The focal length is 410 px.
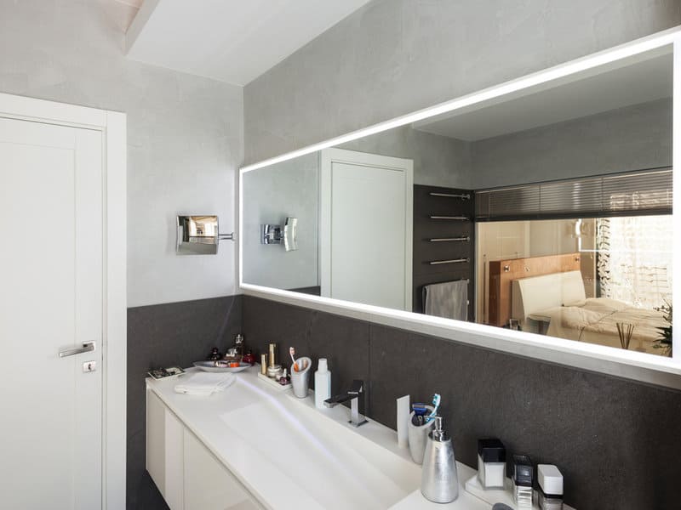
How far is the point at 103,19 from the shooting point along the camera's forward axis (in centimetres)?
186

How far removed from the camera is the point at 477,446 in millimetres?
1078

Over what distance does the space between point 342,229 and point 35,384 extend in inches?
57.5

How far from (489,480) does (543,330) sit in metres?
0.39

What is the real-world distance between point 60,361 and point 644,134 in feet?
7.15

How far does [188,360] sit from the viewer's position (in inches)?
83.4

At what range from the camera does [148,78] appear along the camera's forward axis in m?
1.98

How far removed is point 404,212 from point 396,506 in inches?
32.2

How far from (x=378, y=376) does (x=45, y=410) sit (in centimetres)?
146

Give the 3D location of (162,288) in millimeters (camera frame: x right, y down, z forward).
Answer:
(-879, 165, 2035)

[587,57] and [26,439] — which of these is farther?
[26,439]

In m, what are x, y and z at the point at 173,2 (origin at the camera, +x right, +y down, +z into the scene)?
(-0.60, -0.91, 1.48)

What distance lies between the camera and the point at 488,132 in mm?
1064

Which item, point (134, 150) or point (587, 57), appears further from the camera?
point (134, 150)

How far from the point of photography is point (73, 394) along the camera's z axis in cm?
184

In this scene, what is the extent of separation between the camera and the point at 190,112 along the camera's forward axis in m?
2.10

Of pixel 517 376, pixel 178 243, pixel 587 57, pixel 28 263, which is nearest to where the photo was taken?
pixel 587 57

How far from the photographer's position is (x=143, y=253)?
1.98 meters

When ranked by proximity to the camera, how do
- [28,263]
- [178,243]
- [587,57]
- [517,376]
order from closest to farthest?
1. [587,57]
2. [517,376]
3. [28,263]
4. [178,243]

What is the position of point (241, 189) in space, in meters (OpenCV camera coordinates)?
(-0.53, -0.35, 2.22)

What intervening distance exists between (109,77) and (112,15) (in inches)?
11.1

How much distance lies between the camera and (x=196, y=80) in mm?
2119
